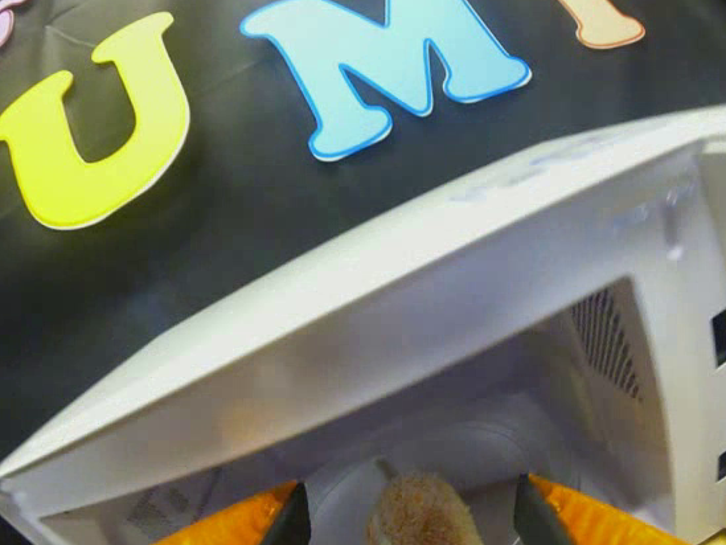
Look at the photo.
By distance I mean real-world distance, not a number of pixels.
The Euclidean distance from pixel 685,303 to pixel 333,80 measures 20.8 inches.
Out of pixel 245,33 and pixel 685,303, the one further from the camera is pixel 245,33.
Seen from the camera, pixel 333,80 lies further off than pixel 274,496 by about 15.0 inches.
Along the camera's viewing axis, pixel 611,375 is 5.7 inches out.
